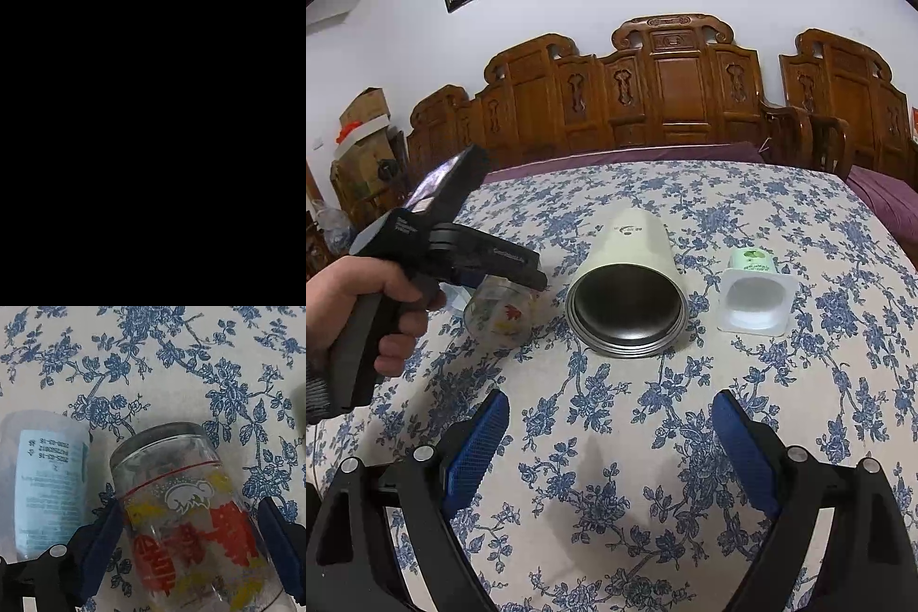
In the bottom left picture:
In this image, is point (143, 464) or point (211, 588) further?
point (143, 464)

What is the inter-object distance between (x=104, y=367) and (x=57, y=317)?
0.088 meters

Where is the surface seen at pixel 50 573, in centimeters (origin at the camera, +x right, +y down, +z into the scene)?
(-3.5, 3.8, 7.0)

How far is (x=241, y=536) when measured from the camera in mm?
86

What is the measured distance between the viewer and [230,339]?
0.176m

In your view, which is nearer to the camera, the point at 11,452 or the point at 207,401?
the point at 11,452

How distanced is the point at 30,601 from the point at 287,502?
7.39 inches

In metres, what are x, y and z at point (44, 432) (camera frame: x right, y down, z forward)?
(-0.051, -0.011, 0.105)

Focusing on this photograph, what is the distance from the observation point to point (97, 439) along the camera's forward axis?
6.18 inches

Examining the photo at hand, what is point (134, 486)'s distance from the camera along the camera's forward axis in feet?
0.336

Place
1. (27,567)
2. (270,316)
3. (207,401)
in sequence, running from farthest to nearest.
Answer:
(270,316) → (207,401) → (27,567)

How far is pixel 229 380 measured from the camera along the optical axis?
165mm

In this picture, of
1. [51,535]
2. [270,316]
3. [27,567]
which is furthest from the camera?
[270,316]

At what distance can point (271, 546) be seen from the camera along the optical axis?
0.084 m

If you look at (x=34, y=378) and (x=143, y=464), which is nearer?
(x=143, y=464)

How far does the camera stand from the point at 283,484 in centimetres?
14.3

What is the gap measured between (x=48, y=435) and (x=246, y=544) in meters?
0.097

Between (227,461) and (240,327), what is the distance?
0.408 ft

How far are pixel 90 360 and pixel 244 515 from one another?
0.155 m

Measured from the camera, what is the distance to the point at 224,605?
0.074 m

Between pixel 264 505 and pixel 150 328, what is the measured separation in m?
0.162

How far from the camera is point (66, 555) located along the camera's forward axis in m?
0.079

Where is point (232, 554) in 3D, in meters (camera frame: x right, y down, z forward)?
(0.028, 0.036, 0.082)
